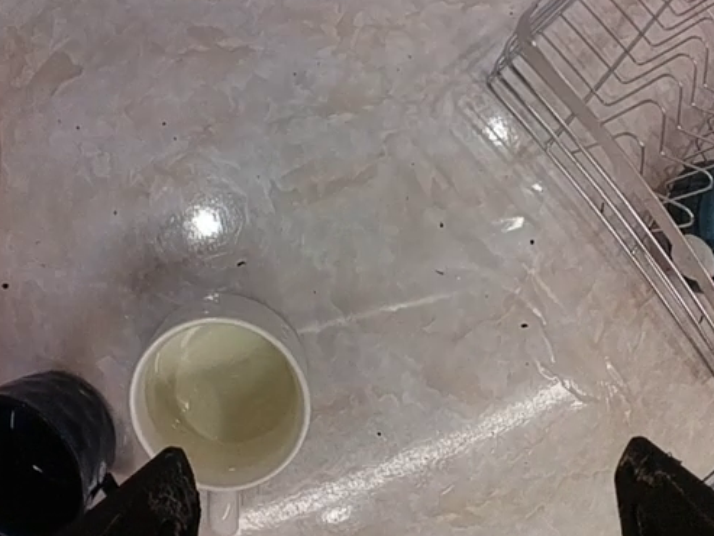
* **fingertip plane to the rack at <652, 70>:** 37.8 centimeters
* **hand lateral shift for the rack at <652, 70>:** right by 23.7 centimeters
